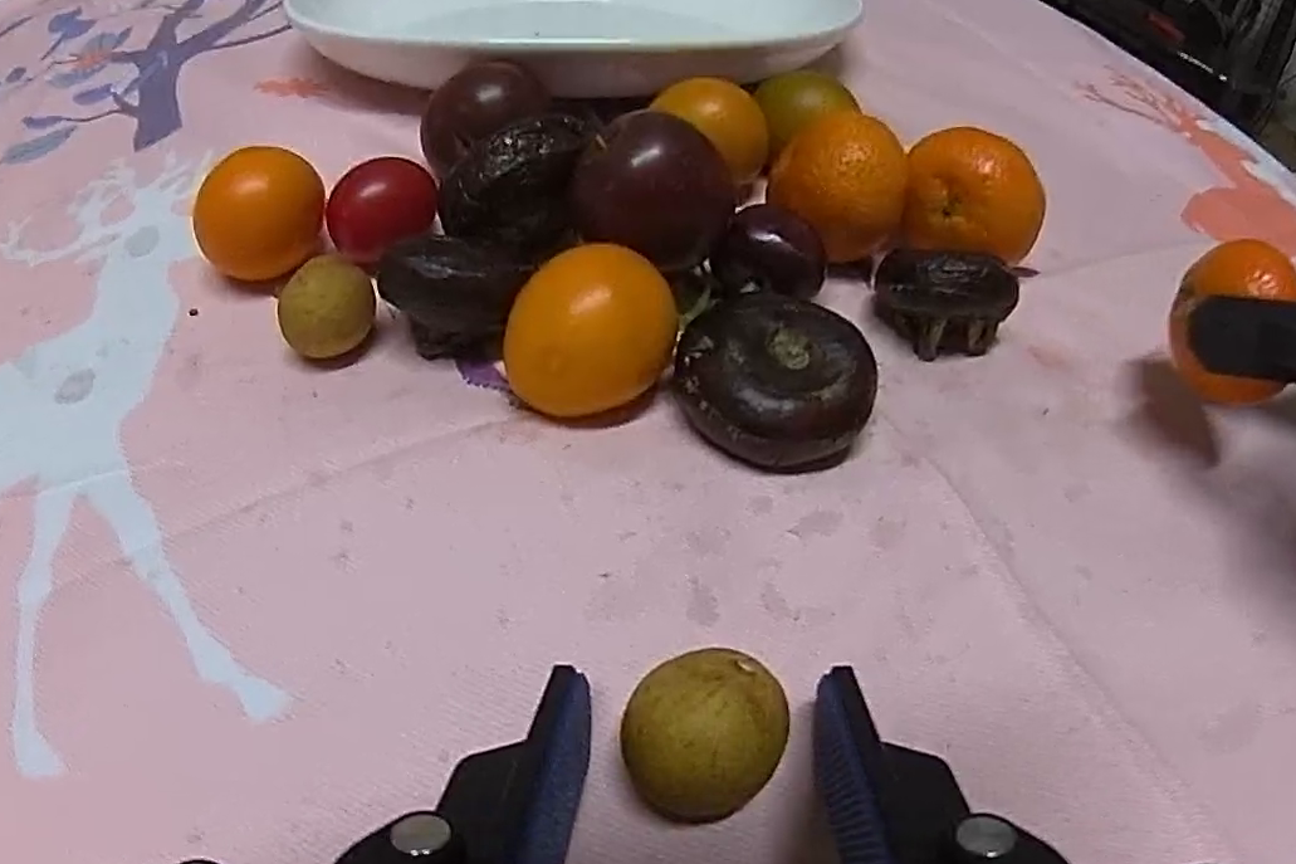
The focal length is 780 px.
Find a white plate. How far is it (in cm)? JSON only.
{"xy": [609, 5], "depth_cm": 32.1}
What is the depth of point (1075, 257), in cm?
23.1
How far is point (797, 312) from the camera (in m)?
0.164
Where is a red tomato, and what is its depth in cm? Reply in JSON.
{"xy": [385, 198], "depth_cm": 17.7}
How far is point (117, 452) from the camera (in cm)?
14.3
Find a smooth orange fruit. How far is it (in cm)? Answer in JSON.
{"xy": [587, 345], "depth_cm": 14.9}
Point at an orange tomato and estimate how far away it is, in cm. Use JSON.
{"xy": [259, 209], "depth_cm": 16.6}
